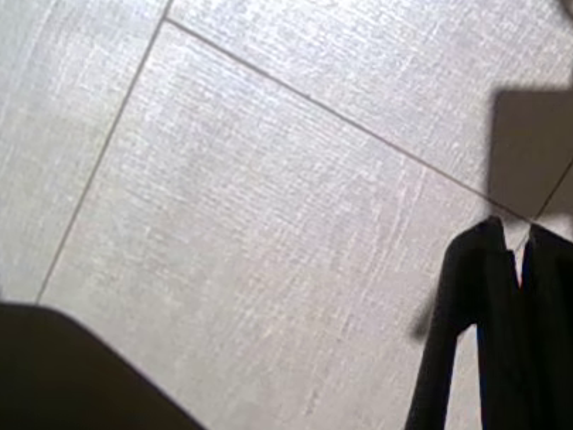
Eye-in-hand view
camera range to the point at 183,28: 17.2 in
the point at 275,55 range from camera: 17.1 in
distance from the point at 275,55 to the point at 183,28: 1.7 in
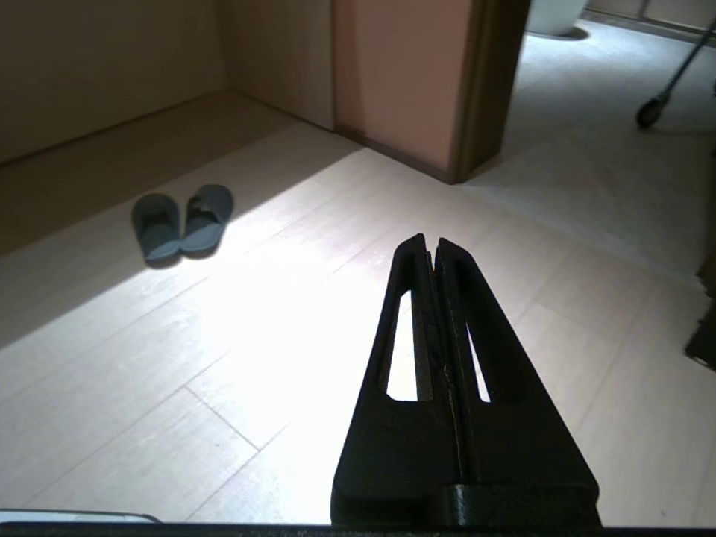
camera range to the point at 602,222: 49.6 in
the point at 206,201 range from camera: 49.2 in
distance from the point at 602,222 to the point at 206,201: 41.0 in
